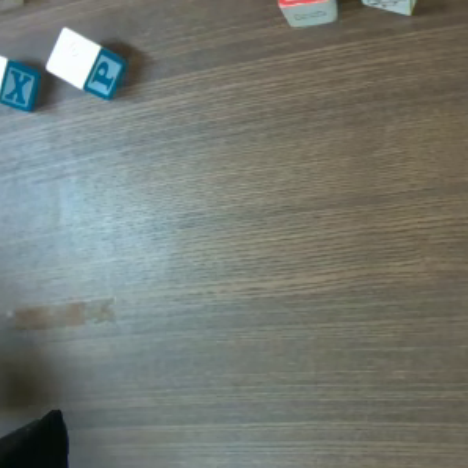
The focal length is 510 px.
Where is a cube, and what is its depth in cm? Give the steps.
Position in the image: (82, 63)
Endpoints: (75, 86), (97, 45)
Size in pixels = √((97 - 75)² + (86 - 45)²) = 47 px
True size ≈ 2.9 cm
Depth = focal length × true size / size in pixels = 510 × 2.9 / 47 = 31.5 cm
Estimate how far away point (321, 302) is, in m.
0.324
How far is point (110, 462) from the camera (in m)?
0.360
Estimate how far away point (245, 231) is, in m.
0.332
